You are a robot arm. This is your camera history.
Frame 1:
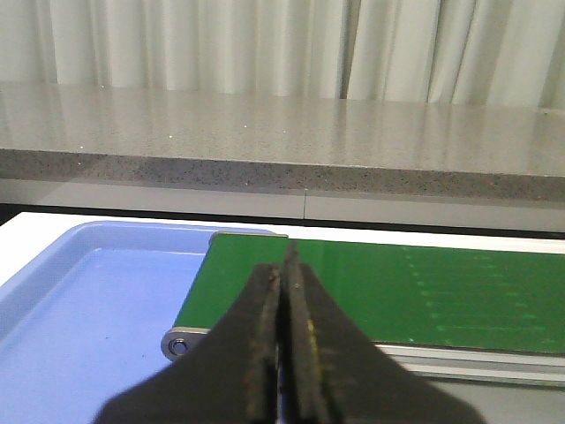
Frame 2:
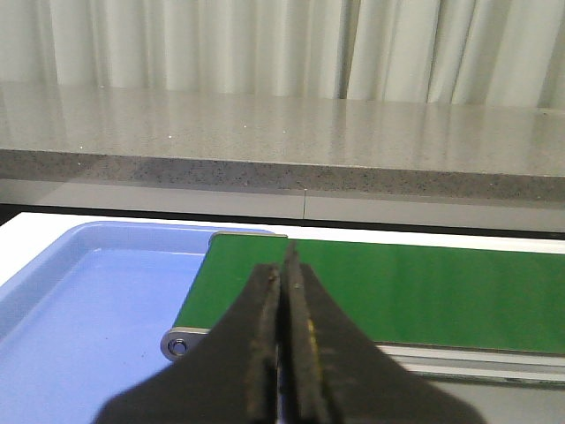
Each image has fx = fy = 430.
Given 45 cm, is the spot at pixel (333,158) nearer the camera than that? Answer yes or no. No
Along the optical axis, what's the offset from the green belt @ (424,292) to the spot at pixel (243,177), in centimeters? 24.8 cm
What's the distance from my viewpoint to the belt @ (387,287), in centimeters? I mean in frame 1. 37.0 cm
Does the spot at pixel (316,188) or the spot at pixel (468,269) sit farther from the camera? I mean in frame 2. The spot at pixel (316,188)
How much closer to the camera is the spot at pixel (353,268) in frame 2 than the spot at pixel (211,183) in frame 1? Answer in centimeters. 22.2 cm
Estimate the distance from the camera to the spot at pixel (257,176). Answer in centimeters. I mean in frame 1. 61.1 cm
